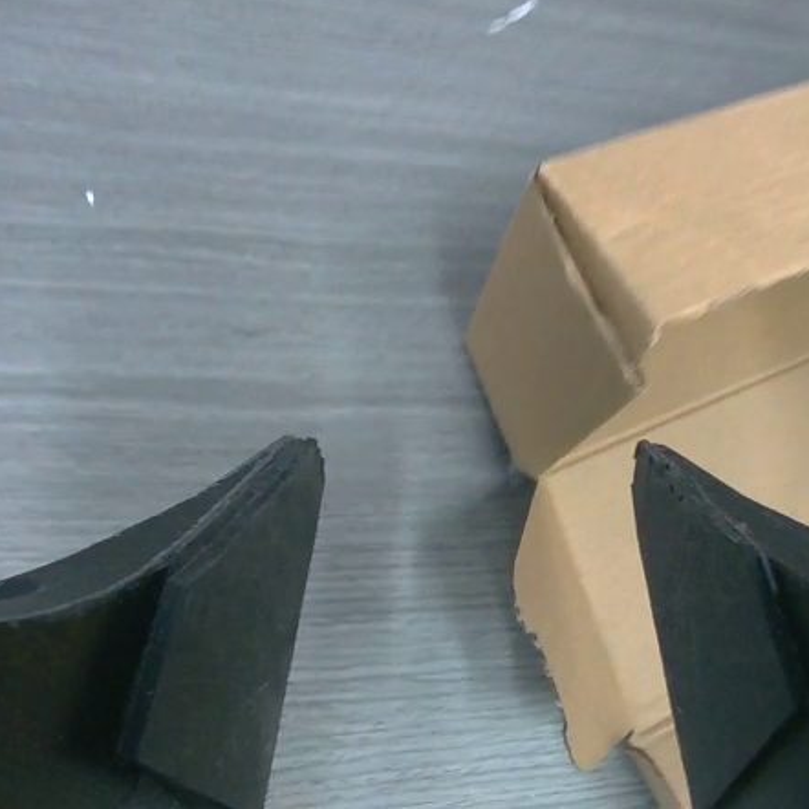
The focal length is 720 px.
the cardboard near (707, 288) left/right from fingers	right: 46 millimeters
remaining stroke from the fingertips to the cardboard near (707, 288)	21 millimeters
